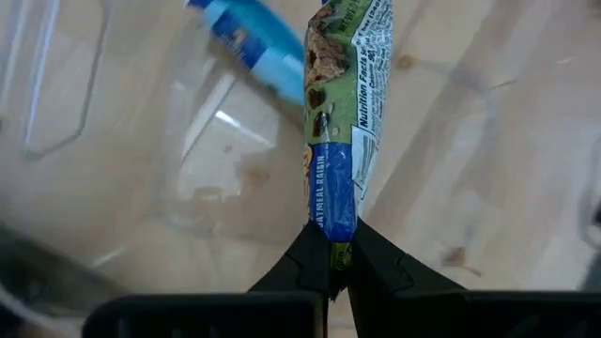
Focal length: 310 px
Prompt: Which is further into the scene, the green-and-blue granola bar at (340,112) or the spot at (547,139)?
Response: The spot at (547,139).

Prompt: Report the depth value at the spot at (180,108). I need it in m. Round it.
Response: 0.19 m.

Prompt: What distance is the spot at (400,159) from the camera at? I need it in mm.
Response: 221 mm.

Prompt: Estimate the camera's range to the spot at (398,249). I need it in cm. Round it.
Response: 8 cm.

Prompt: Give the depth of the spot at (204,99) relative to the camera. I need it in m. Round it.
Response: 0.19 m.

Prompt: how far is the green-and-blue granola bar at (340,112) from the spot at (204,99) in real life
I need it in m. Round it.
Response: 0.13 m.

